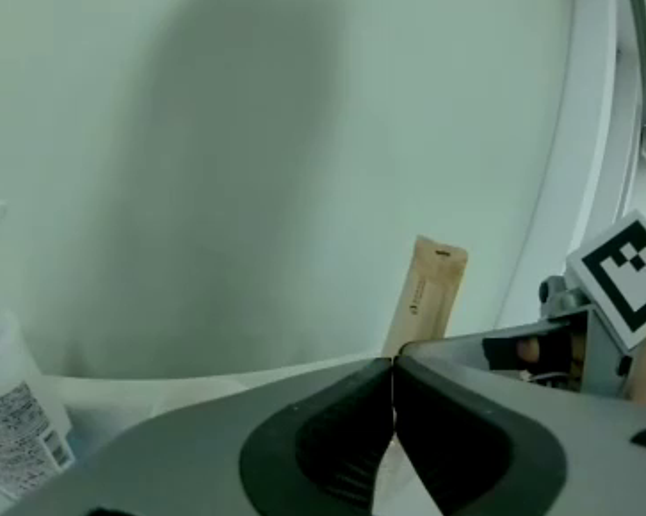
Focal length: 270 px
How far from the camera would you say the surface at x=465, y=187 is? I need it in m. approximately 0.500 m
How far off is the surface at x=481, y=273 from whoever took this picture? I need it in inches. approximately 25.6 in
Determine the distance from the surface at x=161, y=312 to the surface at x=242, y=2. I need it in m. approximately 0.367 m
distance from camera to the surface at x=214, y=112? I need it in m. approximately 0.273 m
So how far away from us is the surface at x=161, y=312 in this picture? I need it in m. approximately 0.315 m
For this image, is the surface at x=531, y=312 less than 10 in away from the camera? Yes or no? no
